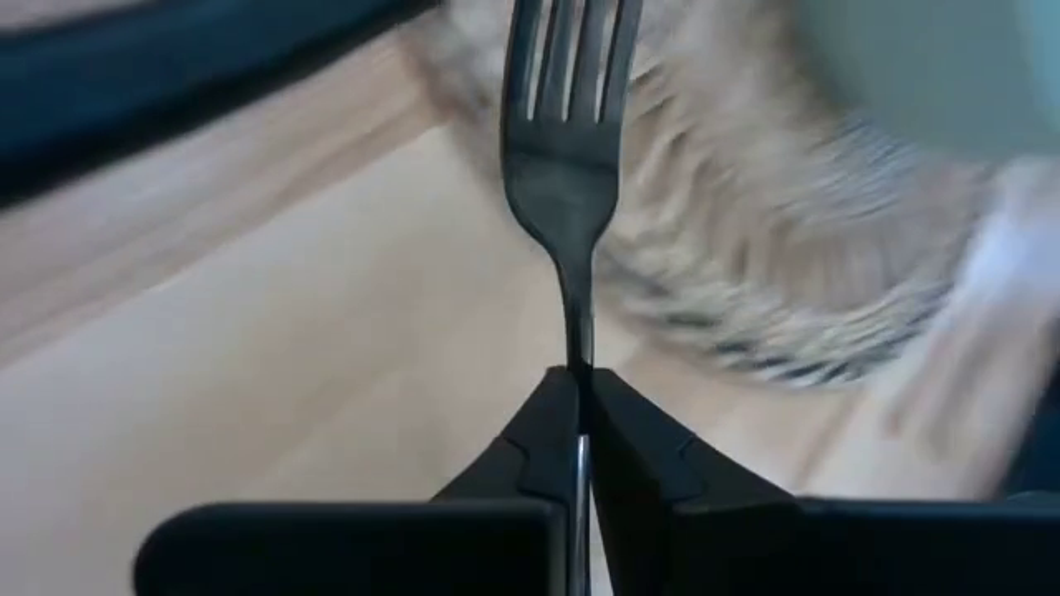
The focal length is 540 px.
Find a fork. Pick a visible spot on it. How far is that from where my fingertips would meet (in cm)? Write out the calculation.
Where the fingertips would meet: pixel (583, 397), depth ≈ 11.0 cm
Fork: pixel (560, 123), depth ≈ 10.4 cm
Ahead = object depth − fingertip depth = 10.4 − 11.0 = -0.6 cm
Right of the fingertips ≈ -0.5 cm
Down from the fingertips ≈ -5.4 cm
Total distance = √(ahead² + right² + down²) = √((-0.6)² + (-0.5)² + (-5.4)²) = 5.5 cm
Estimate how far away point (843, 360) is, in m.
0.256
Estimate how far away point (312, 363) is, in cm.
13.1
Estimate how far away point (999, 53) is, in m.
0.201
